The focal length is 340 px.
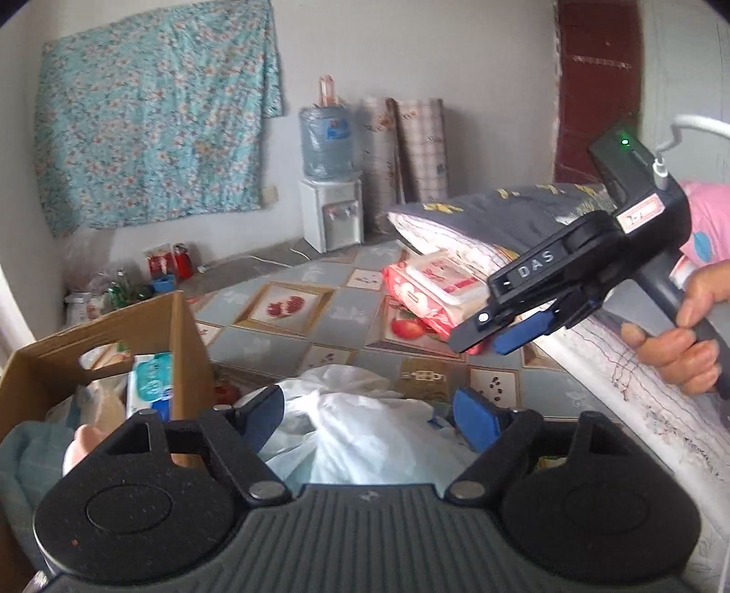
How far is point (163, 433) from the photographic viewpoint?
7.6cm

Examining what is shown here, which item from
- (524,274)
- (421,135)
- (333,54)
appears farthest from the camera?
(421,135)

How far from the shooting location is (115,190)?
1.296 m

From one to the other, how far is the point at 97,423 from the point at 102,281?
155.2 cm

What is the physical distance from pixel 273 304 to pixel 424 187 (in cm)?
164.2

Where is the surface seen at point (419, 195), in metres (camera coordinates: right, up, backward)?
(0.309, 0.710, -1.994)

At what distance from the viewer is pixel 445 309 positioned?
1.427 feet

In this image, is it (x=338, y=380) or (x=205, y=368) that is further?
(x=205, y=368)

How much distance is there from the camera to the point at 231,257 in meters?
1.825

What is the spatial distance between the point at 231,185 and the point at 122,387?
5.091 feet

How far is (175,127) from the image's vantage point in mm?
1317

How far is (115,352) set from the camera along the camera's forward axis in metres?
0.363

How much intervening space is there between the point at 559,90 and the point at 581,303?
9.938 ft

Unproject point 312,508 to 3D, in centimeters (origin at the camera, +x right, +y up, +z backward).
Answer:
(-1.0, -3.7, -5.5)

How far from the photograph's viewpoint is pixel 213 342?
0.473m

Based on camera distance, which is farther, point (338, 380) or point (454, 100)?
point (454, 100)

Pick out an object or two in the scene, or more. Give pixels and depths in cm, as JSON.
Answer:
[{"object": "white plastic bag", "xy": [365, 429], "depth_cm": 21.9}, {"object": "cardboard box", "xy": [183, 347], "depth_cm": 29.8}, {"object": "patterned floor mat", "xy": [320, 319], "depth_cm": 51.2}, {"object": "folded dark quilt", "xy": [493, 219], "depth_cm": 66.8}]

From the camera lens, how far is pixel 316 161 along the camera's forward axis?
1.581m
